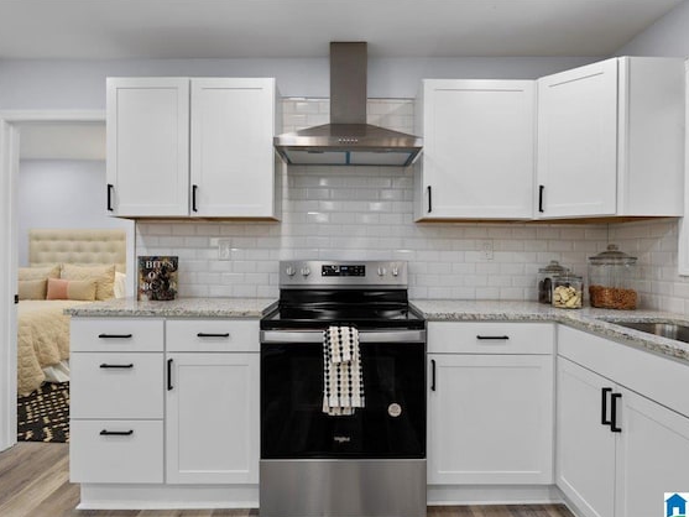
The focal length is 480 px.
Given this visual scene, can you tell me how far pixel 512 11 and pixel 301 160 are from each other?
4.31ft

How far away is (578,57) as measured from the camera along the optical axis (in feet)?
9.63

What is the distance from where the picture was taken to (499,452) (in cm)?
230

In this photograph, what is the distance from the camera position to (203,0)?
229cm

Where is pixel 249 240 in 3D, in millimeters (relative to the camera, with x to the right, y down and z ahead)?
(-578, -109, 2947)

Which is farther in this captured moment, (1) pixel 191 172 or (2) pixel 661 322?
(1) pixel 191 172

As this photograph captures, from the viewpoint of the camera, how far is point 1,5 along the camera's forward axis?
2.35 metres

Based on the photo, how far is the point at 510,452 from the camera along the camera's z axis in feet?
7.54

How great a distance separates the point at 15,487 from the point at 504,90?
3300mm

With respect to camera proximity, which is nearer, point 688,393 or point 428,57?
point 688,393

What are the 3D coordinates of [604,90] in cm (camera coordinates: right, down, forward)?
(125, -81, 233)

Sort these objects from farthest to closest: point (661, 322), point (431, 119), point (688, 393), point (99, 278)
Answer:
point (99, 278)
point (431, 119)
point (661, 322)
point (688, 393)

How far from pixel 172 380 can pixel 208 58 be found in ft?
6.30

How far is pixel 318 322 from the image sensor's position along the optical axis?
7.18ft

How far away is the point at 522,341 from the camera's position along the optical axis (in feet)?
7.52

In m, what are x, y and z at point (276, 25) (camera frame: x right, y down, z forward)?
(-0.35, -1.21, 2.53)

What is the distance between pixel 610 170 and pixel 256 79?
183cm

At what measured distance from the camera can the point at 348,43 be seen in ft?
8.95

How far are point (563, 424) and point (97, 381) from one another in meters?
2.18

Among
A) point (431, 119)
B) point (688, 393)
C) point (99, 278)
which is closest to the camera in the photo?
point (688, 393)

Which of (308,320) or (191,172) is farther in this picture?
(191,172)

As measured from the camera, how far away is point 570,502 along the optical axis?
223cm

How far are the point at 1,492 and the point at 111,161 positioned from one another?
1787 mm
